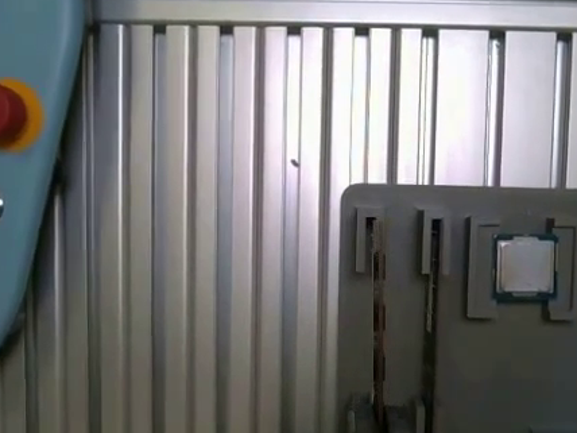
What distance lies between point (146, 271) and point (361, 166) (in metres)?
0.14

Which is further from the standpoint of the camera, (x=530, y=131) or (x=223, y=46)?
(x=223, y=46)

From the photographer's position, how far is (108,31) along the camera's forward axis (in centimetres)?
33.3

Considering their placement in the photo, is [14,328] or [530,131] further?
[14,328]

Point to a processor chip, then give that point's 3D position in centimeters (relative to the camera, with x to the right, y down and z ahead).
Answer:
(526, 267), at (13.3, 2.8, 28.6)

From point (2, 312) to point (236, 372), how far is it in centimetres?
13.2

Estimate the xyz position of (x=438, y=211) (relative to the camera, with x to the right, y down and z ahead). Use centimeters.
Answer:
(8.1, -0.3, 28.2)

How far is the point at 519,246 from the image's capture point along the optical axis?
286mm

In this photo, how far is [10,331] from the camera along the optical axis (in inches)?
12.06

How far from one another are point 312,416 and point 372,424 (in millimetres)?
182

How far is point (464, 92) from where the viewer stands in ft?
1.01

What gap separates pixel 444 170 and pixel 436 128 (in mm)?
25

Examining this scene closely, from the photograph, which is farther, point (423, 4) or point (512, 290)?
point (423, 4)

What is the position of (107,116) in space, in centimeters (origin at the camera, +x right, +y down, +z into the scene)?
(-10.7, -5.9, 33.2)

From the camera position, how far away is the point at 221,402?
0.32 metres

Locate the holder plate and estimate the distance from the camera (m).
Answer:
(473, 386), 0.300 m

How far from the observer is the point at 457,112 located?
309mm

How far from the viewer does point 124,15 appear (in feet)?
1.09

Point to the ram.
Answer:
(378, 317)

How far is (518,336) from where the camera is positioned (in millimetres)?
297
